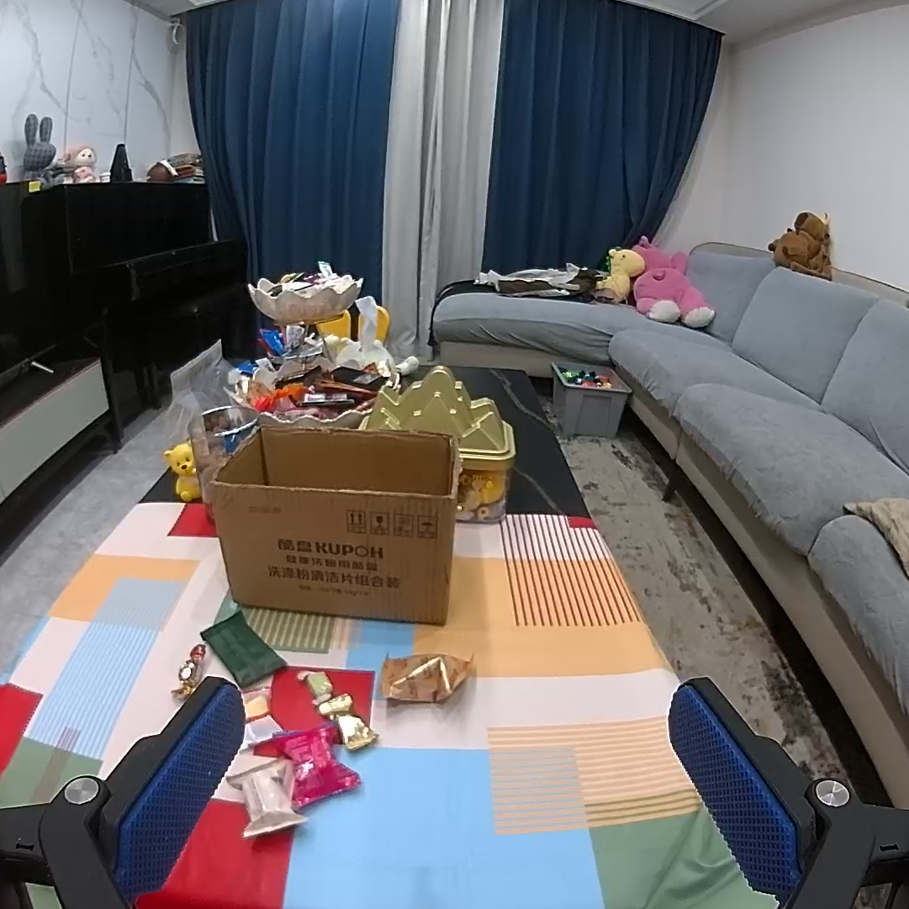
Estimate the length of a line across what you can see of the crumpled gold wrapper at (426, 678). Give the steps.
Real size ≈ 7.7 cm
Edge pixels: (381, 678), (467, 678)
Size in pixels = 467 − 381 = 86 px
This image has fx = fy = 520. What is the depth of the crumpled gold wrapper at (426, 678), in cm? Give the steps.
Distance = focal length × real size ÷ size in pixels = 520 × 7.7 ÷ 86 = 46.6 cm
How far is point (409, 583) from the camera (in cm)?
49.7
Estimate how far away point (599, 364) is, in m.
2.09
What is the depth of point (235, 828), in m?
0.32
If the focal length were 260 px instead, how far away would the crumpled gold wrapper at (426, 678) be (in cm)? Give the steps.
Distance = focal length × real size ÷ size in pixels = 260 × 7.7 ÷ 86 = 23.3 cm
